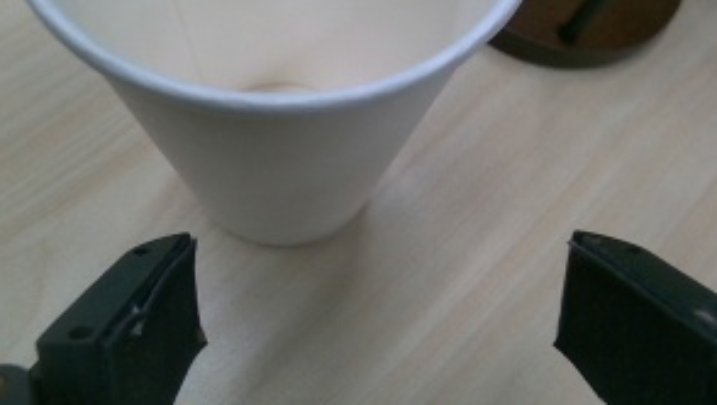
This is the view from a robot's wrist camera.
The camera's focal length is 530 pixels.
the surface at (562, 154) further than 9.9 cm from cam
(A) No
(B) Yes
(B)
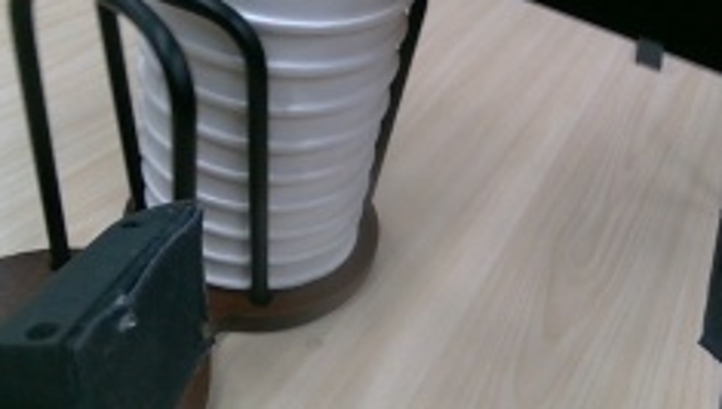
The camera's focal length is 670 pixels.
the surface at (619, 339) further than 10 cm from cam
(A) Yes
(B) No
(A)
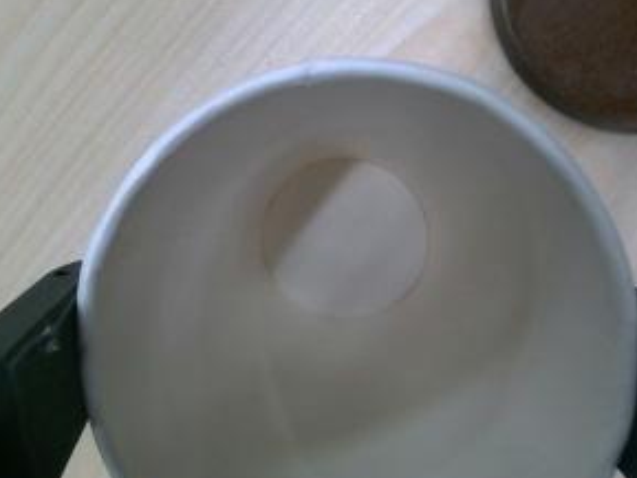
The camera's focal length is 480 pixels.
the white paper cup at (358, 302) further than 8 cm from cam
(A) Yes
(B) No
(A)
